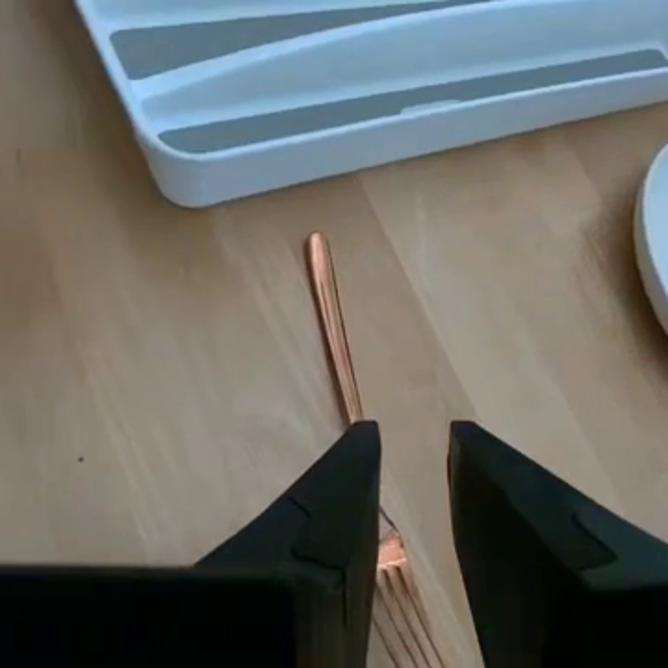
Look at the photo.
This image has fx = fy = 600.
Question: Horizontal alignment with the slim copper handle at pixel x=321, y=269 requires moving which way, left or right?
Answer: Left.

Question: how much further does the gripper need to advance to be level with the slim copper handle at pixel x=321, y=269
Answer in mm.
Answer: 158 millimeters.

